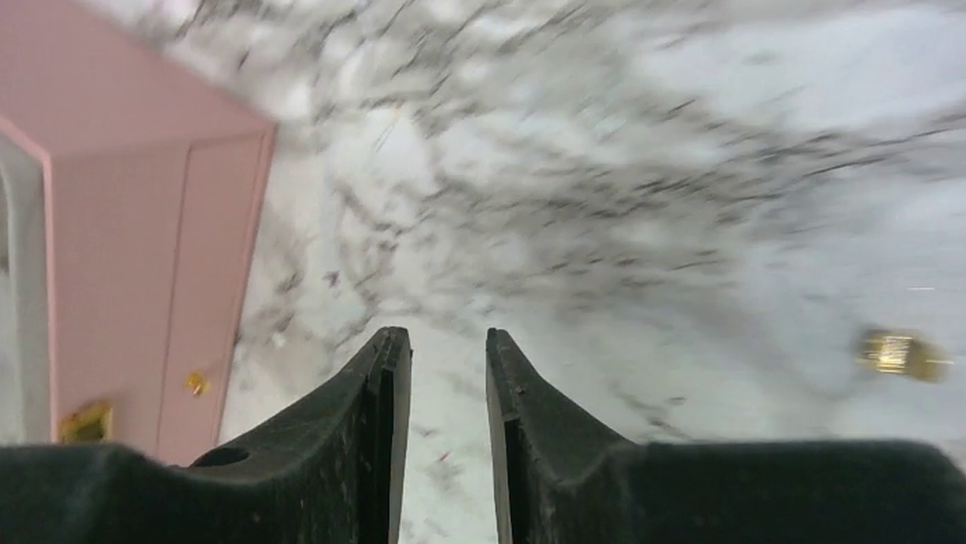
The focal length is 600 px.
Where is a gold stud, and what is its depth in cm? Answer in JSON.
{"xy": [895, 353], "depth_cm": 13.9}
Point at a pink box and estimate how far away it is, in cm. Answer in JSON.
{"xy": [149, 149], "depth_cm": 17.2}
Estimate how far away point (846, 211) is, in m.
0.136
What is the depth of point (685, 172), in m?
0.151
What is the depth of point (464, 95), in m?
0.174
